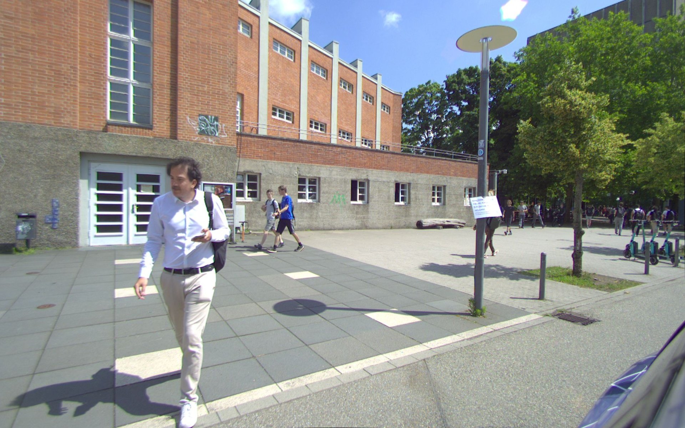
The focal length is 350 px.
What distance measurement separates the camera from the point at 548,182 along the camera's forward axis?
101 ft

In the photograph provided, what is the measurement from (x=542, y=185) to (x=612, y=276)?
32287 millimetres

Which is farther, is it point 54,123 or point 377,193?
point 377,193

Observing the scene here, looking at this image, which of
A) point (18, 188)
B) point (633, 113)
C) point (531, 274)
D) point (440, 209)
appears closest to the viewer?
point (531, 274)

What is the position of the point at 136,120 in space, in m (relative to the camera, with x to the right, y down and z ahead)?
(-6.03, -2.60, 10.61)

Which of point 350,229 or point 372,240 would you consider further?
point 350,229

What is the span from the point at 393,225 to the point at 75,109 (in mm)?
14542

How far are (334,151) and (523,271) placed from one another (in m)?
10.8

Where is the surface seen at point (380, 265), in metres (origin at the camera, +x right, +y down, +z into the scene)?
(1.01, 1.26, 8.42)

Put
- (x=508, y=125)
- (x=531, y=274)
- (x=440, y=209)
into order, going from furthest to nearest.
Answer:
1. (x=508, y=125)
2. (x=440, y=209)
3. (x=531, y=274)

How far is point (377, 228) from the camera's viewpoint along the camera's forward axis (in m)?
18.7

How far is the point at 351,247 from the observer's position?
446 inches

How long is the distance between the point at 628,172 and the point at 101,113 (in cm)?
3235

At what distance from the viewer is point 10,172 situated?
8760 millimetres

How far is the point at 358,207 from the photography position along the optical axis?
18.1 m

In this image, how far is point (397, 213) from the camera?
64.2 feet

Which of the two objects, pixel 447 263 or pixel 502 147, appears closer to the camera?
pixel 447 263

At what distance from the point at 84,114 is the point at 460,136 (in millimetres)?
34250

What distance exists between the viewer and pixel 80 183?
382 inches

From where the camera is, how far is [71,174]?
940 cm

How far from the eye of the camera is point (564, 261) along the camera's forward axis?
32.4ft

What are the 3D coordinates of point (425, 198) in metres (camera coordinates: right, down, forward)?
(5.13, -0.66, 20.65)

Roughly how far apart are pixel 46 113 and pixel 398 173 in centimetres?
1498
